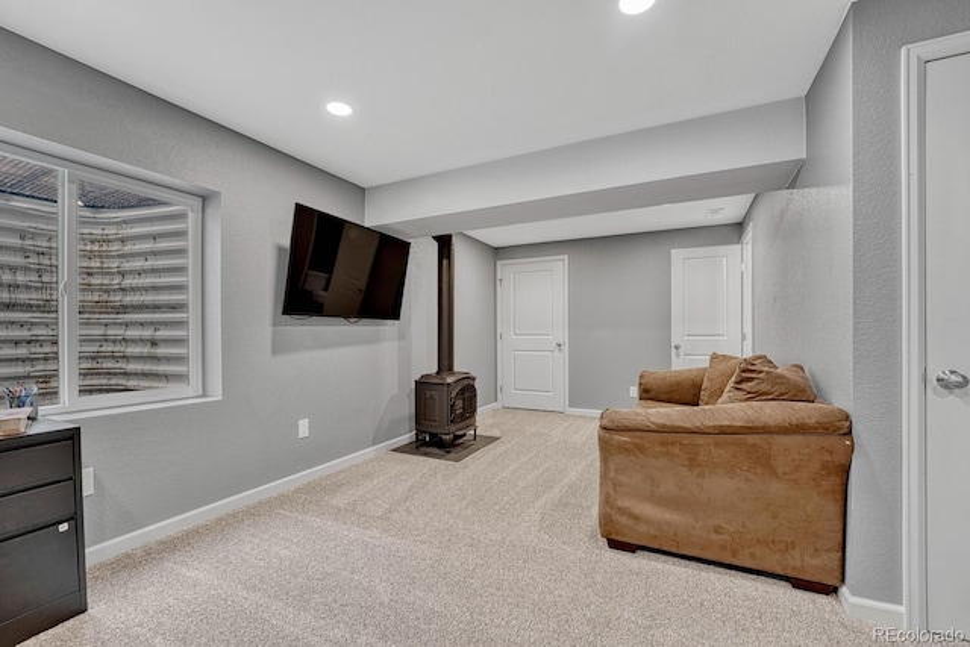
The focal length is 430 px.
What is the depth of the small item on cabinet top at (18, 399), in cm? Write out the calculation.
Endpoints: (31, 384), (31, 420)
Physical size: about 14.9 cm
Size in pixels = 420 - 384 = 36 px
Distance = focal length * physical size / size in pixels = 430 * 14.9 / 36 = 178.0 cm
